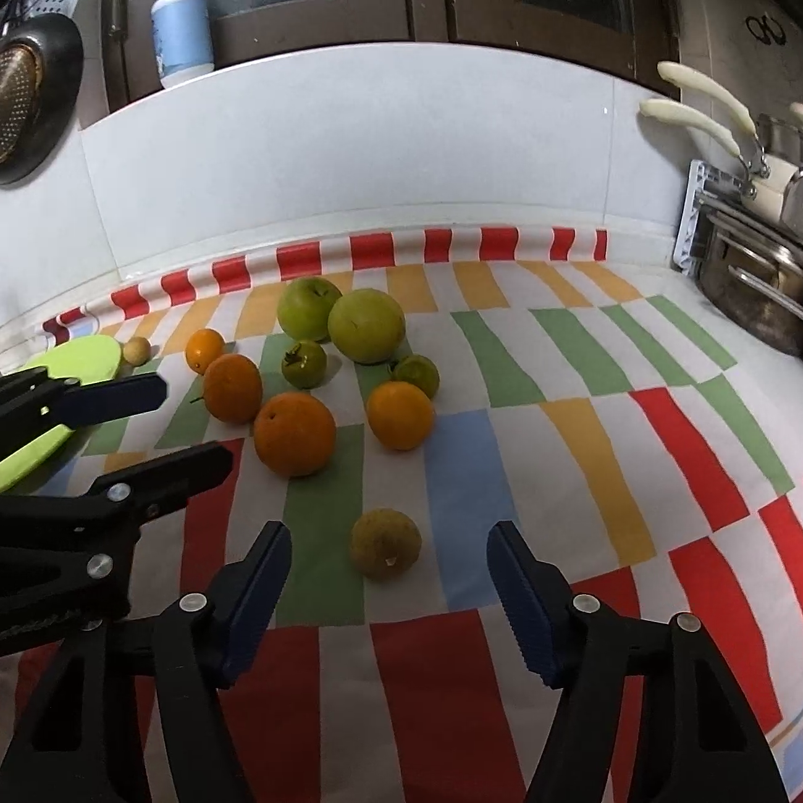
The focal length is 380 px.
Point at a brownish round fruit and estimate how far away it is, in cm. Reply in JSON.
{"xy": [292, 427], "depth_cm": 17.2}
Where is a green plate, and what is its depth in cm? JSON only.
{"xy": [90, 358], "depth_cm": 28.5}
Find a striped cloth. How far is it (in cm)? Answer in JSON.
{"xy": [598, 419], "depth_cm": 20.3}
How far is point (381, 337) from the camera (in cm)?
23.0
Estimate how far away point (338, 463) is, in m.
0.195
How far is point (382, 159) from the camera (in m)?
0.314
